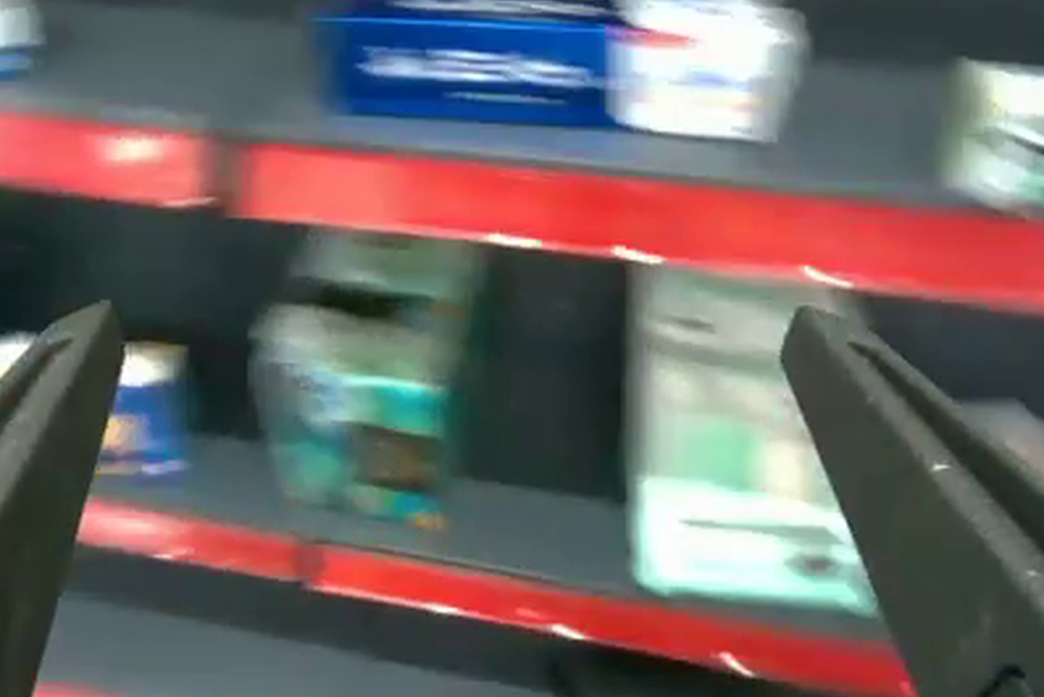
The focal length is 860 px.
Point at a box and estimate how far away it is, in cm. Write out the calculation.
Pixel: (369, 324)
Edge pixels: (257, 359), (449, 386)
Size in the image = √((449 - 257)² + (386 - 359)²) = 194 px
Actual size ≈ 14.5 cm
Distance = focal length × actual size / size in the image = 860 × 14.5 / 194 = 64.3 cm
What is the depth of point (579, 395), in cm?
86.6
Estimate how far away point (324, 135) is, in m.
0.459
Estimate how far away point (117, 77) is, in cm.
50.5
